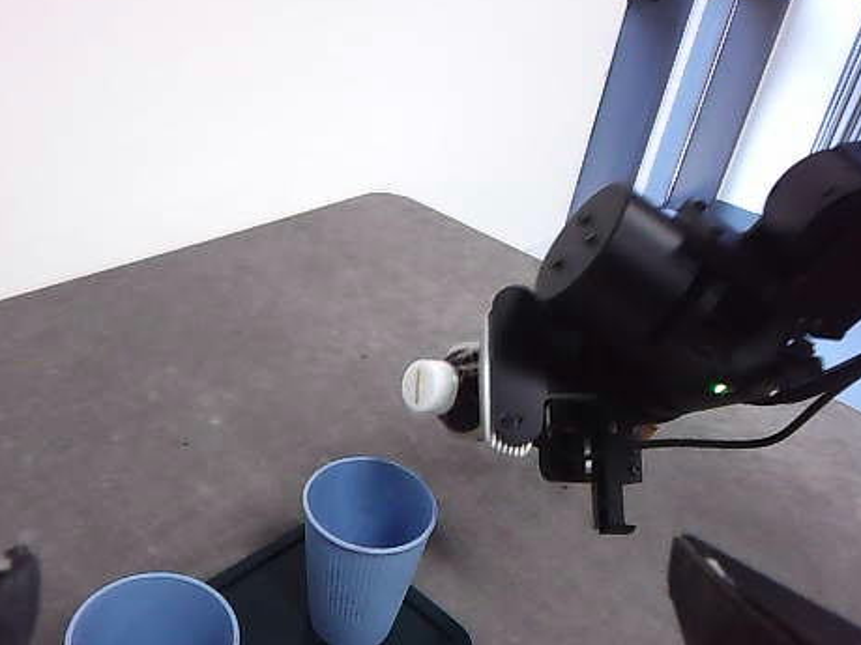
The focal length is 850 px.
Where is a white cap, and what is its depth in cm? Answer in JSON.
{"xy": [431, 380], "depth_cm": 46.6}
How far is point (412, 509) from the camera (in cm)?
55.5
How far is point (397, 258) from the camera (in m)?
1.083
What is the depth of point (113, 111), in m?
0.863
